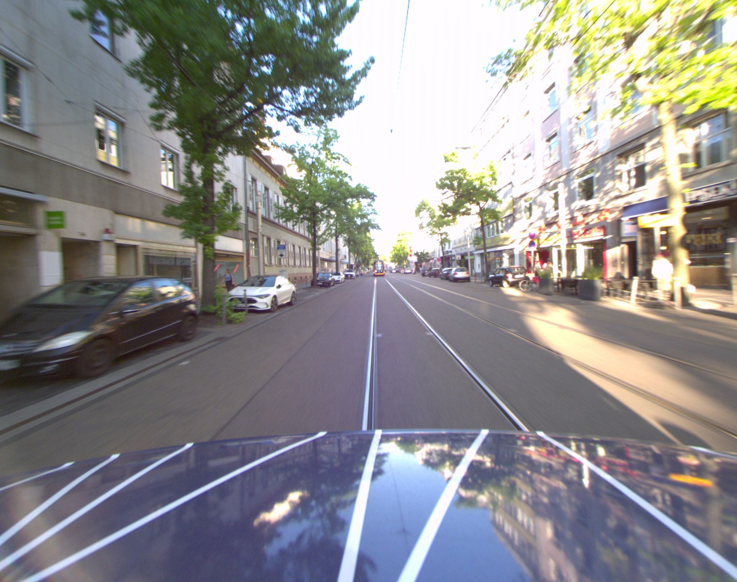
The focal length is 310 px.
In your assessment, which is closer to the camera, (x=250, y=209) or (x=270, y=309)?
(x=270, y=309)

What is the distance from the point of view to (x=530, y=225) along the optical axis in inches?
1040

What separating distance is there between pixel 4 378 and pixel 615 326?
11.8m

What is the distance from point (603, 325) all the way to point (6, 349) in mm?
11825

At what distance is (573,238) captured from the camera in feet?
68.0

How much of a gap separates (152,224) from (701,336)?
18332mm

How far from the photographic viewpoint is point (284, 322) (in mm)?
10948

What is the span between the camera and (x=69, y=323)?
17.5 feet

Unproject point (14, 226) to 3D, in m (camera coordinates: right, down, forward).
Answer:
(-9.88, -1.83, 9.07)

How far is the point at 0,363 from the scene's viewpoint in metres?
4.64

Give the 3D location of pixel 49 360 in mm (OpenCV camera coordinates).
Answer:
(-4700, 1002, 4891)

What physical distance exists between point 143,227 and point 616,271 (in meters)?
23.7

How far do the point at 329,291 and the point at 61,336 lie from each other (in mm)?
20818

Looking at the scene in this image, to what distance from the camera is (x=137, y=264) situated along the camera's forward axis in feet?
42.1

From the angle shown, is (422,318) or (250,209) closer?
(422,318)

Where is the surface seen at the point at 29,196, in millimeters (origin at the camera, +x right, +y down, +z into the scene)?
(-9330, -2625, 8875)

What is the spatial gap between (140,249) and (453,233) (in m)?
47.3

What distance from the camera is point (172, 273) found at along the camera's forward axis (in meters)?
17.2

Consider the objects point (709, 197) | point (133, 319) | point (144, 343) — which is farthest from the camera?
point (709, 197)

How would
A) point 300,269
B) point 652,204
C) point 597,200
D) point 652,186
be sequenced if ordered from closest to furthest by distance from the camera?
point 652,204 < point 652,186 < point 597,200 < point 300,269

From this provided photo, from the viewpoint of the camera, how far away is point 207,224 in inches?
395

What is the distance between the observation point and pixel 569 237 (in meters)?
21.1

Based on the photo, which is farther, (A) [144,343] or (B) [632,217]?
(B) [632,217]
